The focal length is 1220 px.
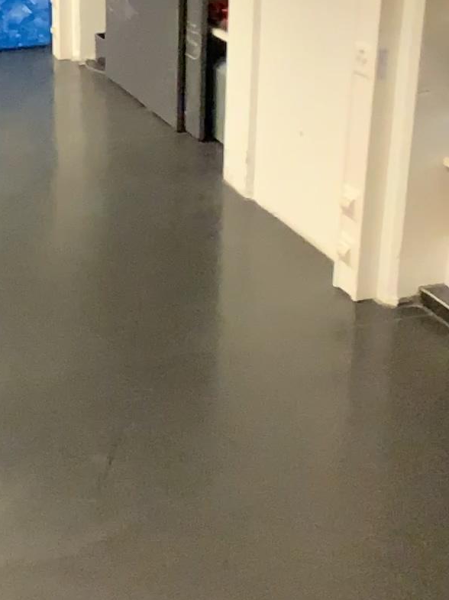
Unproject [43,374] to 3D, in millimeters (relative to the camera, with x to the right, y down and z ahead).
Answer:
(-464, 194, 3116)

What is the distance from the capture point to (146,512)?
2.59m

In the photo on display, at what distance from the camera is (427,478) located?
2.75 m

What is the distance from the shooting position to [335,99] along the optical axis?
3.73 m

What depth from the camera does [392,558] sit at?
2.48 meters

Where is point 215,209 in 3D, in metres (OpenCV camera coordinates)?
(-0.03, -0.32, 4.28)

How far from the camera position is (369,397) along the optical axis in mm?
3079

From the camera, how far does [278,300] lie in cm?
359

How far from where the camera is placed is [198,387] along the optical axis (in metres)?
3.10

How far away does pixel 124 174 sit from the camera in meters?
4.59

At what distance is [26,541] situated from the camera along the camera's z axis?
2.47 m
